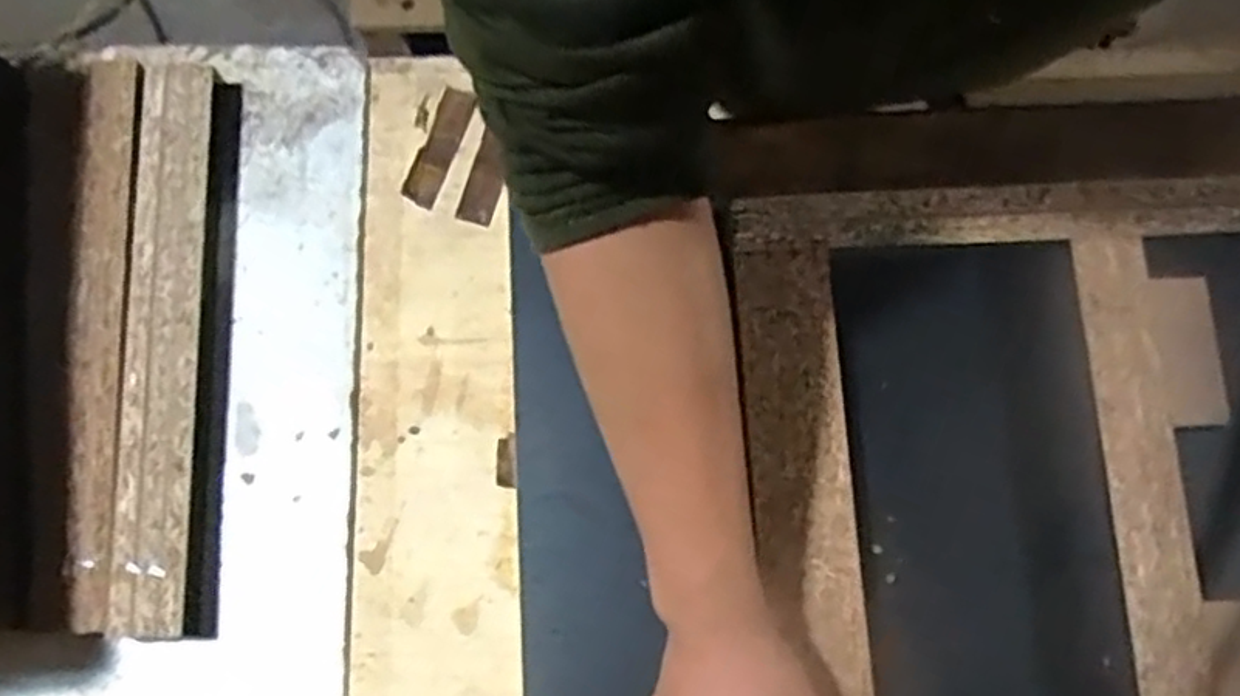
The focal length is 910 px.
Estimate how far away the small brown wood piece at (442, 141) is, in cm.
52.8
